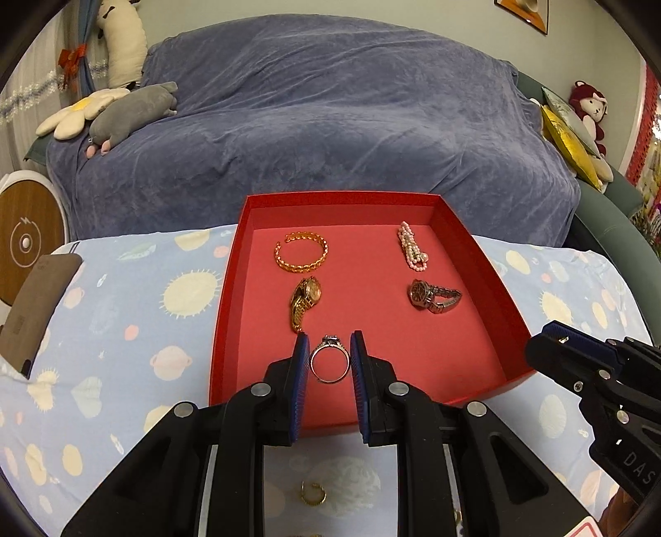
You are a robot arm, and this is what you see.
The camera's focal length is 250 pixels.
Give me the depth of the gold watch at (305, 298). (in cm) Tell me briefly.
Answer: 22.4 cm or so.
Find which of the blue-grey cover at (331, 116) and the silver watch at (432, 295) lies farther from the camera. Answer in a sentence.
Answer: That would be the blue-grey cover.
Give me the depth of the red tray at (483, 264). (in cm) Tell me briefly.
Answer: Roughly 22.3 cm.
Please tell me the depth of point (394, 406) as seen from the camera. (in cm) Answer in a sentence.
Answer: It's roughly 7.2 cm from the lens.
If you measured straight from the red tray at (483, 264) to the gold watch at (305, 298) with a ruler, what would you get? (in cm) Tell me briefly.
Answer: Around 17.7 cm.
